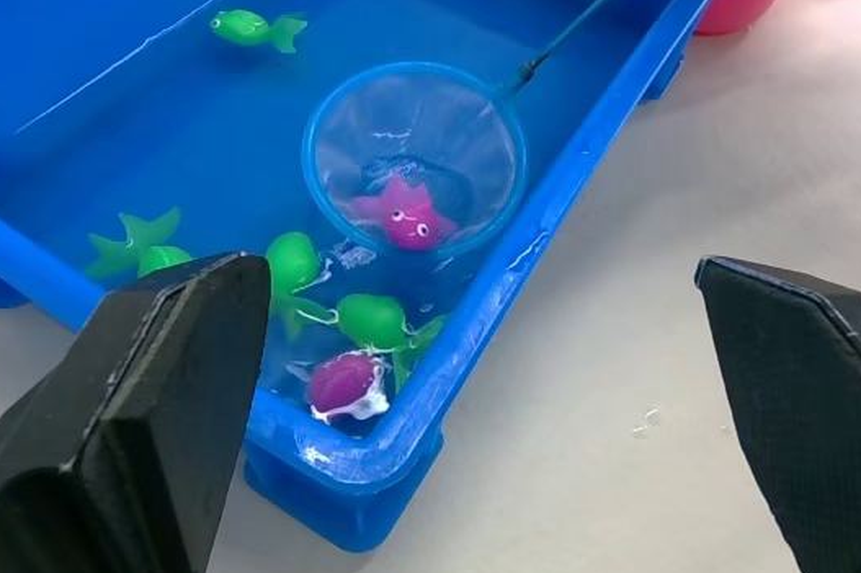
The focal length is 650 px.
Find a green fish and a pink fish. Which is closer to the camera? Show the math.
Green fish: pixel (242, 26), depth ~ 25.7 cm
Pink fish: pixel (415, 227), depth ~ 21.5 cm
Depths: 21.5 < 25.7
Closer to the camera: pink fish
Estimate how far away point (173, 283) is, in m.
0.072
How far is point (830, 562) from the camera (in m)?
0.071
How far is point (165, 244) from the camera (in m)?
0.219
